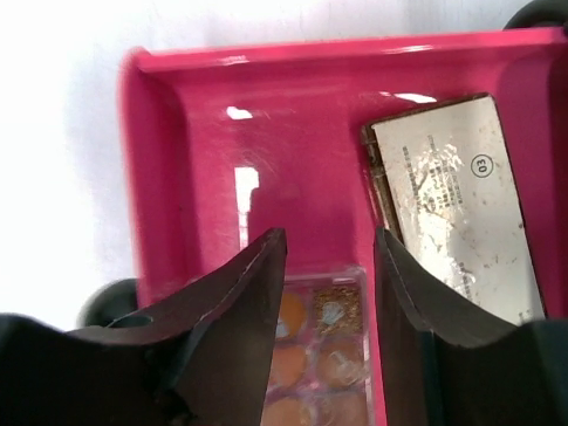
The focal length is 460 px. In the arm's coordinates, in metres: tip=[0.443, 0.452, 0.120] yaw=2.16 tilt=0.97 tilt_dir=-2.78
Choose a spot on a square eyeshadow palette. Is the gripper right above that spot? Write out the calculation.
Square eyeshadow palette: at (324, 369)
Where the gripper would land: (310, 234)
Error right in the image ~ 0.006 m
Error up in the image ~ -0.051 m
Image right, in the arm's axes = (cos(yaw), sin(yaw)) = (cos(2.16), sin(2.16)) = (-0.556, 0.831)
Image up, in the arm's axes = (-sin(yaw), cos(yaw)) = (-0.831, -0.556)
Move = error right * image right + error up * image up = 0.006 * (-0.556, 0.831) + (-0.051) * (-0.831, -0.556) = (0.039, 0.033) m
Target = tip + move = (0.443, 0.452) + (0.039, 0.033) = (0.482, 0.485) m
Distance to move = sqrt(0.039**2 + 0.033**2) = 0.051 m
Lined up (within 0.02 m)? 0.051 >= 0.02, so no
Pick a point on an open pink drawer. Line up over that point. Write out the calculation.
Open pink drawer: at (209, 123)
Where the gripper would land: (310, 234)
Error right in the image ~ -0.038 m
Error up in the image ~ 0.041 m
Image right, in the arm's axes = (cos(yaw), sin(yaw)) = (cos(2.16), sin(2.16)) = (-0.556, 0.831)
Image up, in the arm's axes = (-sin(yaw), cos(yaw)) = (-0.831, -0.556)
Move = error right * image right + error up * image up = -0.038 * (-0.556, 0.831) + 0.041 * (-0.831, -0.556) = (-0.013, -0.054) m
Target = tip + move = (0.443, 0.452) + (-0.013, -0.054) = (0.430, 0.398) m
Distance to move = sqrt((-0.013)**2 + (-0.054)**2) = 0.056 m
Lined up already (within 0.02 m)? 0.056 >= 0.02, so no
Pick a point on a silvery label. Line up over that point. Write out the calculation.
Silvery label: at (453, 199)
Where the gripper would land: (310, 234)
Error right in the image ~ 0.049 m
Error up in the image ~ 0.013 m
Image right, in the arm's axes = (cos(yaw), sin(yaw)) = (cos(2.16), sin(2.16)) = (-0.556, 0.831)
Image up, in the arm's axes = (-sin(yaw), cos(yaw)) = (-0.831, -0.556)
Move = error right * image right + error up * image up = 0.049 * (-0.556, 0.831) + 0.013 * (-0.831, -0.556) = (-0.038, 0.033) m
Target = tip + move = (0.443, 0.452) + (-0.038, 0.033) = (0.405, 0.485) m
Distance to move = sqrt((-0.038)**2 + 0.033**2) = 0.050 m
Lined up already (within 0.02 m)? 0.050 >= 0.02, so no
